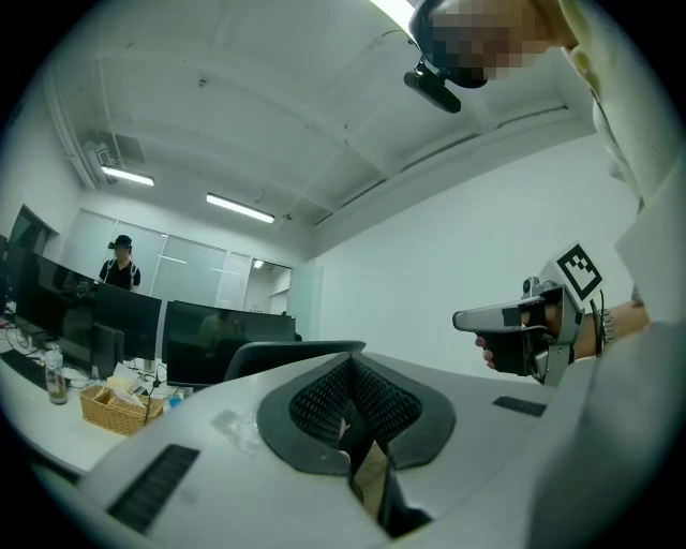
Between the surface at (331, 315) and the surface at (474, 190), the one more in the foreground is the surface at (474, 190).
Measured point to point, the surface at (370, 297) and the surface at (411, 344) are 2ft apart.
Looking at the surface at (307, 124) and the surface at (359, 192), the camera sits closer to the surface at (307, 124).
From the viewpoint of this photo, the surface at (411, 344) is 4ft away.
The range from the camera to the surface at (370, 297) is 6ft.
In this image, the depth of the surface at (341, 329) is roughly 6ft.
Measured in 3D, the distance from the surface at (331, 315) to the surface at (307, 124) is 7ft.
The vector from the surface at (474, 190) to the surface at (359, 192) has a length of 5ft.
